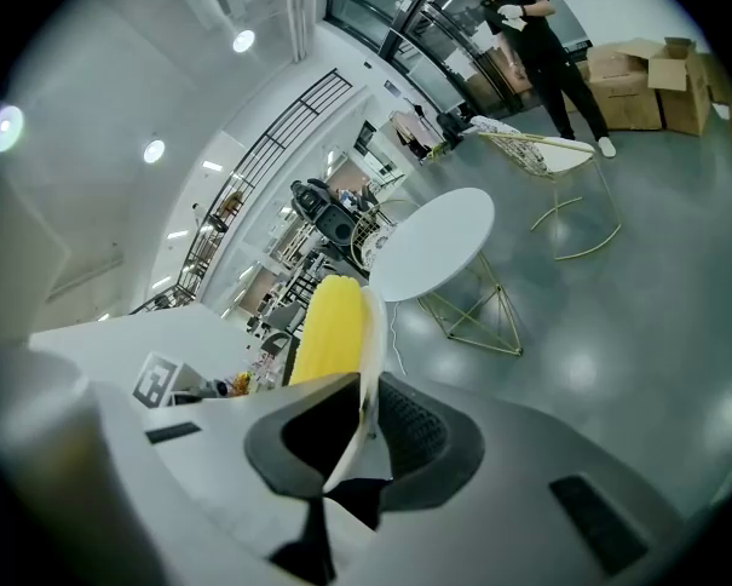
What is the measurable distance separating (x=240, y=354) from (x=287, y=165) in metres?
4.48

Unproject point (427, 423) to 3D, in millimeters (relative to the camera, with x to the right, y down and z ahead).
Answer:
(26, 55, 66)

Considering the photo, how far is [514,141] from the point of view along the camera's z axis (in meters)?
0.42

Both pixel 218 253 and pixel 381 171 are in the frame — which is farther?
pixel 381 171

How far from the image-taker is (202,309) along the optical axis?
10.035 feet

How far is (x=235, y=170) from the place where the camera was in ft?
12.11

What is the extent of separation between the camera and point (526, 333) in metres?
0.67

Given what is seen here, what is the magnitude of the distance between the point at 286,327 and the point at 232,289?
13.256 feet

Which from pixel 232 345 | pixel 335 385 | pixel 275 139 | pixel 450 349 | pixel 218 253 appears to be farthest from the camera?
pixel 218 253

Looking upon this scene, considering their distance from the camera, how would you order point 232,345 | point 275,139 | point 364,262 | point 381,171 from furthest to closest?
point 381,171
point 275,139
point 232,345
point 364,262

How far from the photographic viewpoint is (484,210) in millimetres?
405

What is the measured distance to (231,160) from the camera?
3540 mm

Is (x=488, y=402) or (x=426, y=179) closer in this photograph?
(x=488, y=402)

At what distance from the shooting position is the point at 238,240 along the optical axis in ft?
14.28

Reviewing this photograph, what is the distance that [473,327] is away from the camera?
0.92 m

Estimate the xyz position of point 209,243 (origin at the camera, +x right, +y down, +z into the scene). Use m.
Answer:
(-4.581, -1.400, 4.364)

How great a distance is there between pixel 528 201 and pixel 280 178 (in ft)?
16.67

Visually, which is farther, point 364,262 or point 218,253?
point 218,253

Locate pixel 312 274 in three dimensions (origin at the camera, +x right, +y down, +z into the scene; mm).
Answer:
(-1140, -398, 3833)

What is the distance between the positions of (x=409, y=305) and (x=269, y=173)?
4.86m

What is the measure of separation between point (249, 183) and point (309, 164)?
5.500 ft

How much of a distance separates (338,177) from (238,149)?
9.846 ft

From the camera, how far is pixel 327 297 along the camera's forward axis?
0.14 metres
